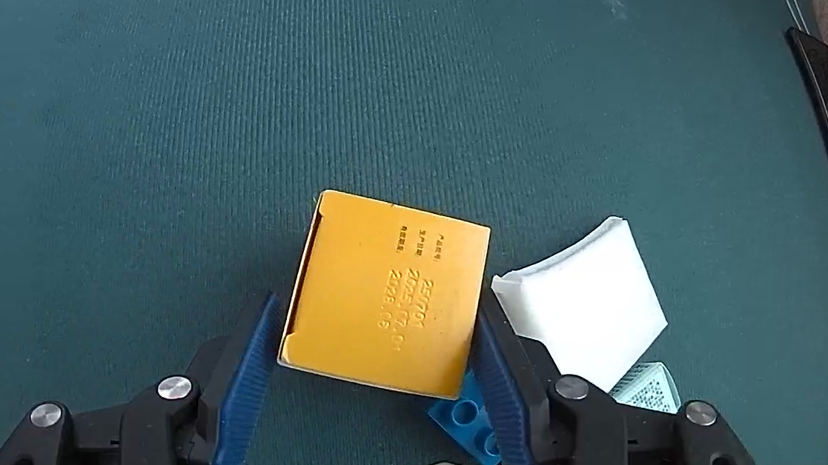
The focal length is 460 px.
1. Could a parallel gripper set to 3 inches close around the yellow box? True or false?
true
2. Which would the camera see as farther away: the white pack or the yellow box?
the white pack
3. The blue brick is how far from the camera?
4.8 inches
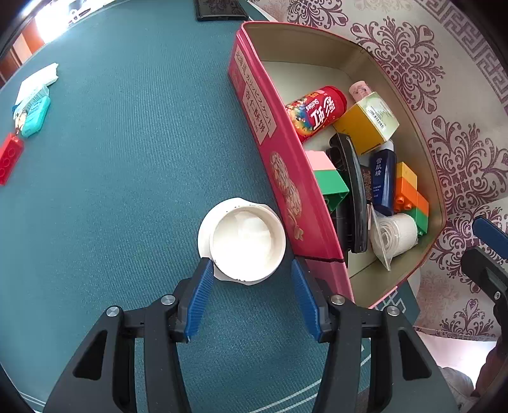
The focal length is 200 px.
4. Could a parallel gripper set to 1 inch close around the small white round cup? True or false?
false
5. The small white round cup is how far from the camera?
4.7 inches
